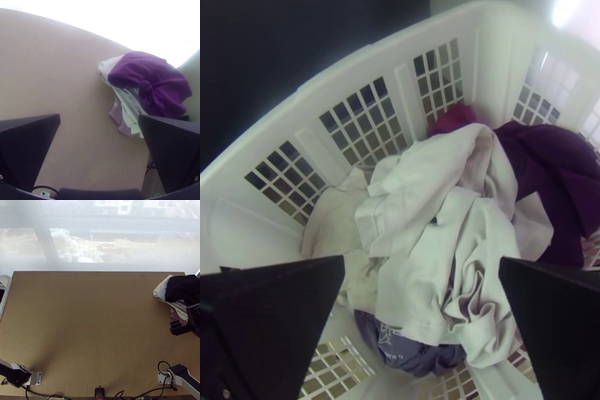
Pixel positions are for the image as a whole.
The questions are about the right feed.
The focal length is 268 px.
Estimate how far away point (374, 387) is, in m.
0.28
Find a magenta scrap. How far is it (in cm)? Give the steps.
Pixel: (455, 118)
Opposite edges: (430, 127), (472, 109)
Apparent span = √((472 - 430)² + (127 - 109)²) = 46 px
True span ≈ 7.9 cm
Distance = focal length × true span / apparent span = 268 × 7.9 / 46 = 46.0 cm
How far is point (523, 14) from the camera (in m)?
0.30
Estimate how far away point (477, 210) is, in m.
0.29
